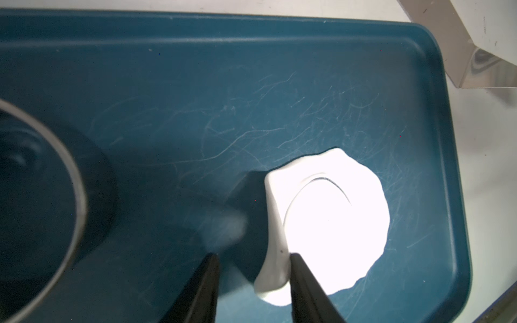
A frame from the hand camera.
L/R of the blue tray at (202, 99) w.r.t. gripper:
left
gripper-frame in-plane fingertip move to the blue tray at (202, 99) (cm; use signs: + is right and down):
-3.2, -6.8
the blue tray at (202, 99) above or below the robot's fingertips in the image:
above
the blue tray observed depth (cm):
10.7
